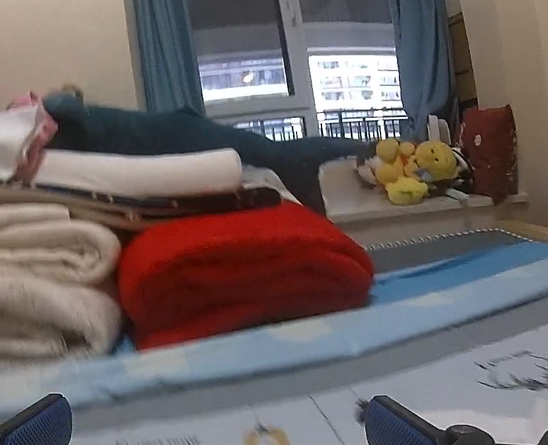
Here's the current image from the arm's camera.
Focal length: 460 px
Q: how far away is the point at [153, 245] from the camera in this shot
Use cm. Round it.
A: 99 centimetres
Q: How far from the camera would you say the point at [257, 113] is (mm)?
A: 2455 millimetres
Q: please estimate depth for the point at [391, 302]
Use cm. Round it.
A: 111 centimetres
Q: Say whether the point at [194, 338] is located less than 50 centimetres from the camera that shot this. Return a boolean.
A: False
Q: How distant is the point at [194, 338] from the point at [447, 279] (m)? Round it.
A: 0.72 metres
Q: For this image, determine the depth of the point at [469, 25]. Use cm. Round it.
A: 188 centimetres
